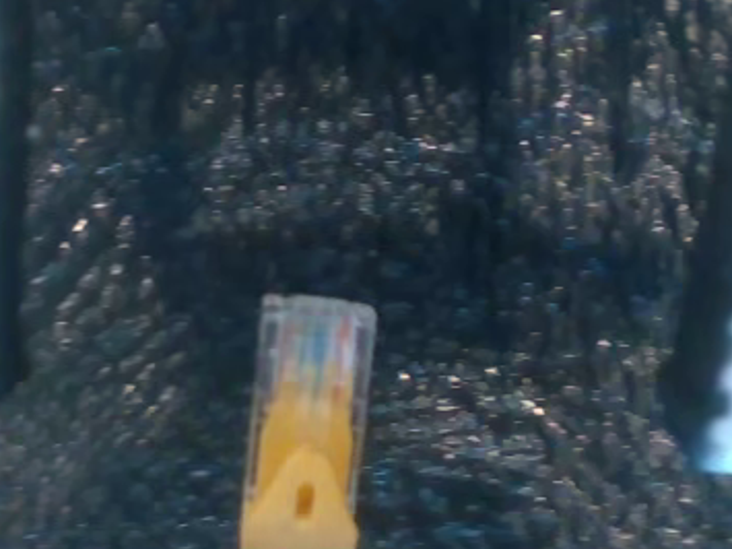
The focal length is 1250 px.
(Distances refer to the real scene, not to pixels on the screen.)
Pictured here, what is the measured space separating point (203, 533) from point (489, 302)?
0.106 meters

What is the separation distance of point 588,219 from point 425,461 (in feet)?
0.277

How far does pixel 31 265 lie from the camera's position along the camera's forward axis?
0.370m

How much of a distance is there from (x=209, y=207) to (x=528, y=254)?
95mm

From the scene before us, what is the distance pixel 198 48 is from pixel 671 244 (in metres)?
0.150

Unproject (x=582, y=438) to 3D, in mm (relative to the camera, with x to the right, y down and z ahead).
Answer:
(62, 47, 360)

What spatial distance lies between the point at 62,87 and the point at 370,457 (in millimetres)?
143

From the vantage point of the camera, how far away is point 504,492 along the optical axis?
35.8 cm

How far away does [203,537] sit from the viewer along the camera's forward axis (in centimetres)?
35.5

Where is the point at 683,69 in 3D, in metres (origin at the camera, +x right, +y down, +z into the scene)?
(0.092, -0.059, 0.375)

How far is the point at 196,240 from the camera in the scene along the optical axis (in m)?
0.369

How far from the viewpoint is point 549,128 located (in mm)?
373

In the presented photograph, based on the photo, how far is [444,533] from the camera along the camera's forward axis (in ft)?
1.165

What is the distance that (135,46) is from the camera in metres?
0.378

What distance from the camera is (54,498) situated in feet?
1.172

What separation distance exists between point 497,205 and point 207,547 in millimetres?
130

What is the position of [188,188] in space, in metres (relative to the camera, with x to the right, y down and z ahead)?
(-0.052, -0.025, 0.371)

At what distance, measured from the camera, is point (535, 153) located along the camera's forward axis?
37.2 centimetres
